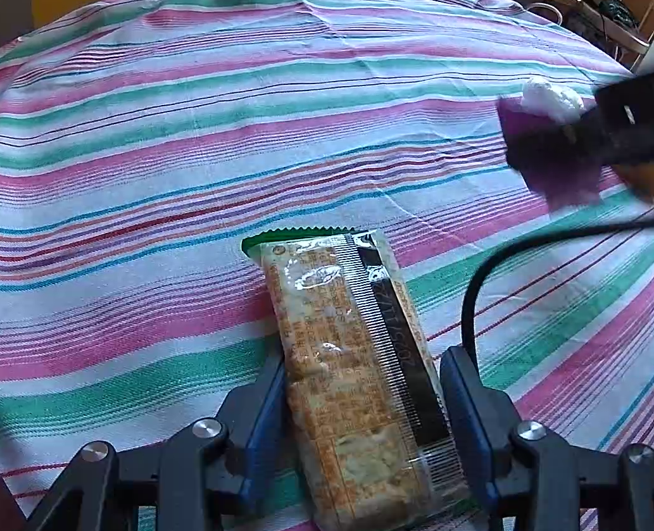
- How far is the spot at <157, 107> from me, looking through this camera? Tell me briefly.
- 20.1 cm or so.
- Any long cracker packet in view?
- Yes
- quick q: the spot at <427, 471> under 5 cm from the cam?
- No
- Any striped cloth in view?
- Yes
